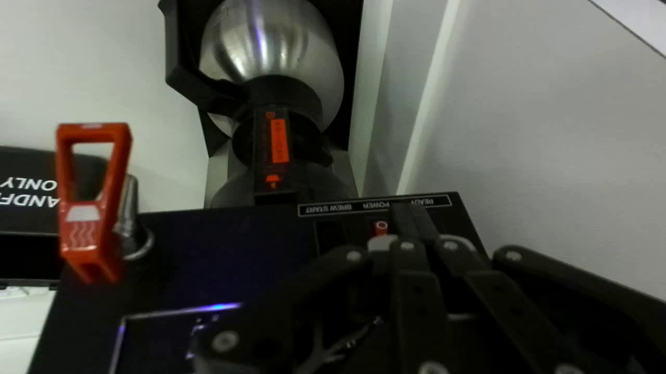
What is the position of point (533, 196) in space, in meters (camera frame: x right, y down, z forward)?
(0.147, 0.006, 0.285)

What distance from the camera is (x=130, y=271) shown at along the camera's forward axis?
17.4 cm

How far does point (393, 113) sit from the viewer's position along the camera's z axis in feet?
1.747

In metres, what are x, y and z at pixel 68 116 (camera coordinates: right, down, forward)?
(-0.378, -0.101, 0.541)

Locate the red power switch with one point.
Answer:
(381, 227)

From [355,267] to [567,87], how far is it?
8.07 inches

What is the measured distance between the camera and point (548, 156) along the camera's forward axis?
0.263m

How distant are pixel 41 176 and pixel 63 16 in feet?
0.735

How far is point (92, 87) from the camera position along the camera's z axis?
1.679 ft

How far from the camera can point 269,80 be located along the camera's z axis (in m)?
0.399

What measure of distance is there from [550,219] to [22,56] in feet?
1.973

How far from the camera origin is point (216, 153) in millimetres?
602

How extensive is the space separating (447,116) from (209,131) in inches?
13.56

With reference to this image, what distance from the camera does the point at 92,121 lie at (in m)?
0.550

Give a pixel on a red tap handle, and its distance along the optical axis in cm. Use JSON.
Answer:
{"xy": [86, 223], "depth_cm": 14.5}

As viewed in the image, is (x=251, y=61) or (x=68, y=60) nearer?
(x=251, y=61)

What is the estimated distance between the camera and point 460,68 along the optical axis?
360mm

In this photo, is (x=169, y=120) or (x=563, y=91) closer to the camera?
(x=563, y=91)

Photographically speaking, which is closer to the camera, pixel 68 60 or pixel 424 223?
pixel 424 223
